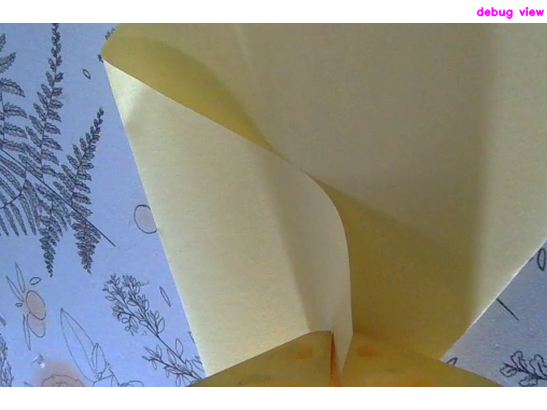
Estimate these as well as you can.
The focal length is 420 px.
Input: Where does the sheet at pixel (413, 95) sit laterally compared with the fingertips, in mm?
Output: Right: 14 mm.
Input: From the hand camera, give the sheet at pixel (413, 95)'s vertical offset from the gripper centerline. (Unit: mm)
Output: Up: 55 mm.
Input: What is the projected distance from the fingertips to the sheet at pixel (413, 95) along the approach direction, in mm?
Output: 6 mm.
